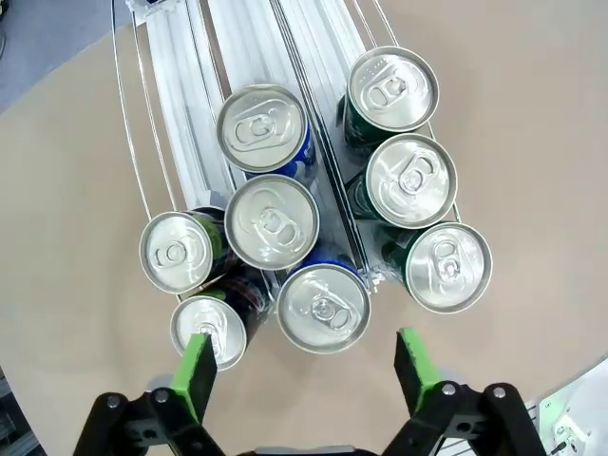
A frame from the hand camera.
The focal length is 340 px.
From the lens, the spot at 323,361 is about 13.1in away.
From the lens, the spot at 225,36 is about 12.3in away.
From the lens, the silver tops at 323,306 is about 7.2in away.
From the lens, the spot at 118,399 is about 3.5in away.
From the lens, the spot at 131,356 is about 13.7in away.
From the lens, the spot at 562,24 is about 11.2in away.
